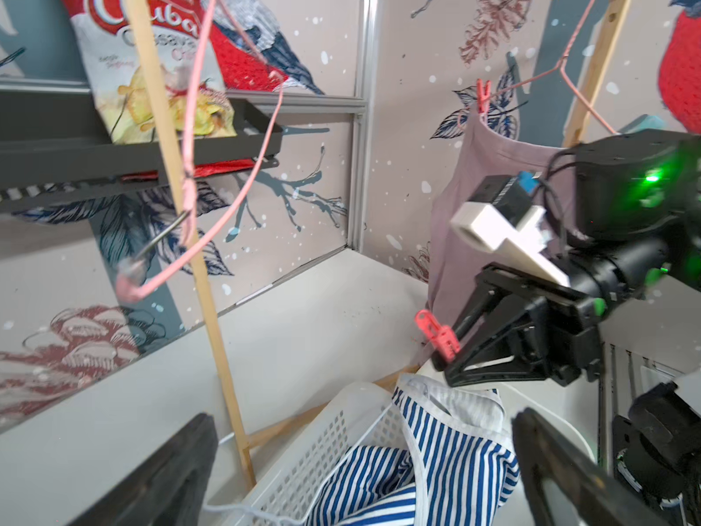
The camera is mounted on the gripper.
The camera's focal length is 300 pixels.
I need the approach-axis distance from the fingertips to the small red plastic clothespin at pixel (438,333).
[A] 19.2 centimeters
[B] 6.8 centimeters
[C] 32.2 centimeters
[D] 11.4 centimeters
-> [D]
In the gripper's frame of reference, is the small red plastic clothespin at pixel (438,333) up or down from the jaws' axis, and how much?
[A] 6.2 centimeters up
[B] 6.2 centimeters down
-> [B]
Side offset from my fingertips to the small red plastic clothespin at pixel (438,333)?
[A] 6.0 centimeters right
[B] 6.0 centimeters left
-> [A]
